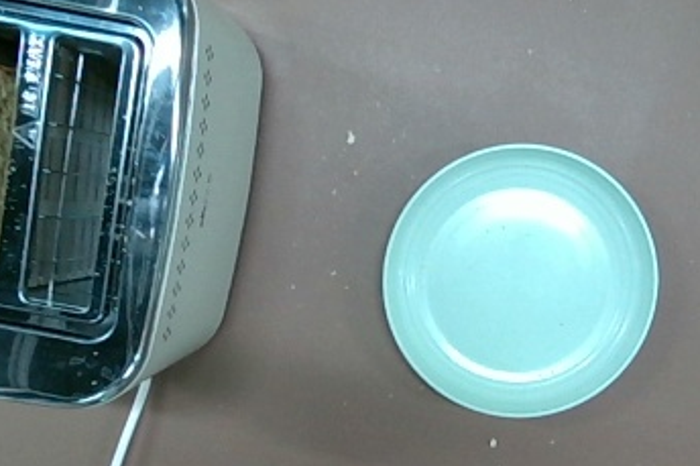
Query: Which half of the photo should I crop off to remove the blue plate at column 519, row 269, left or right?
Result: Right.
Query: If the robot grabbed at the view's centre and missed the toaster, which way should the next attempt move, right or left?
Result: Left.
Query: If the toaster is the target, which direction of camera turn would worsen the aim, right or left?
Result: Right.
